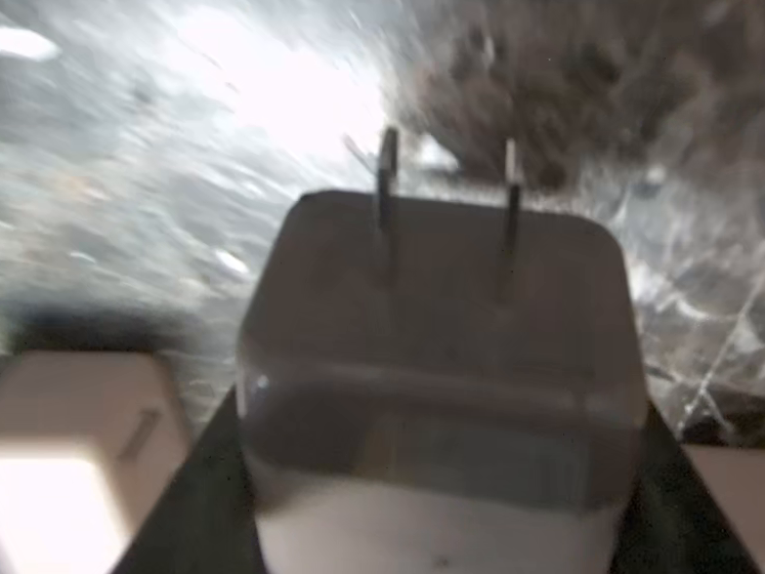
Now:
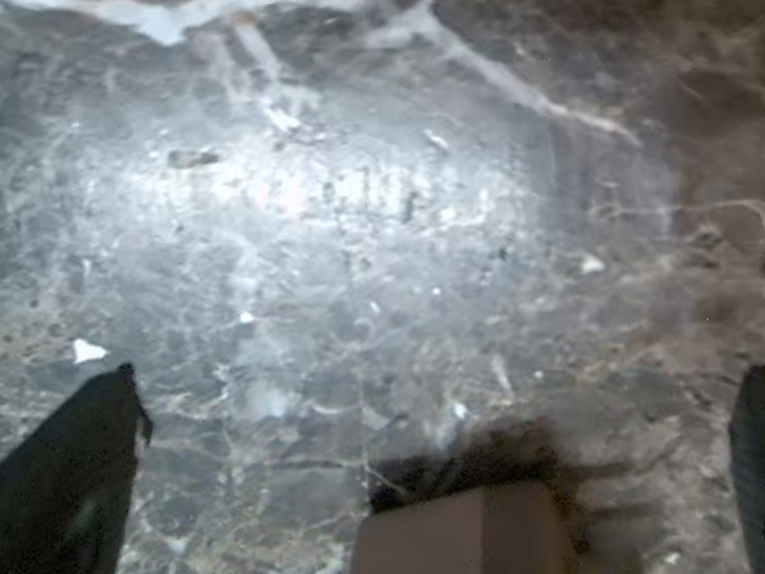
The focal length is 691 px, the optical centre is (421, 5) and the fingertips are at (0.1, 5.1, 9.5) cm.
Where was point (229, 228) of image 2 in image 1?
[698, 57]
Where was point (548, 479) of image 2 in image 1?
out of view
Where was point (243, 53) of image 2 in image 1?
out of view
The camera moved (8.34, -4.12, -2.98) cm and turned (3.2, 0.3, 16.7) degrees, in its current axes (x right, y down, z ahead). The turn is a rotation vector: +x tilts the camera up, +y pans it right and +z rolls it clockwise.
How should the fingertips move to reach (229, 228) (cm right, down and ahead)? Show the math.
Same point in image 1: (698, 57)
Lens distortion: small
With the camera's turn undone = (698, 57) rotated by (-3.2, -0.3, -16.7) degrees = (703, 14)
Shift in x = 703 - 229 = 474 px
Pixels from centre = 703 - 421 = 282 px
Depth = (focal length · move right - pixels from centre · move ahead) / shift = (691 · 8.34 - 282 · (-2.98)) / 474 = (5762.94 - (-840.36)) / 474 = 6603.3 / 474 = 13.9 cm
Right of the camera ≈ -3.9 cm
Down from the camera ≈ 4.2 cm
Offset = (right, down, depth) - fingertips = (-3.9, 4.2, 13.9) - (0.1, 5.1, 9.5) = (-4.0, -0.9, 4.4) cm
If I closed now, would that point be between the fingertips? no
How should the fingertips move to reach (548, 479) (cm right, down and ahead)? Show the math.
Same point in image 1: out of view, so can't triangulate
Depth ≈ 15.4 cm
Right of the camera ≈ 2.8 cm
Down from the camera ≈ 9.9 cm
Offset = (right, down, depth) - fingertips = (2.8, 9.9, 15.4) - (0.1, 5.1, 9.5) = (2.7, 4.8, 5.9) cm
If I closed now, would that point be between the fingertips? no
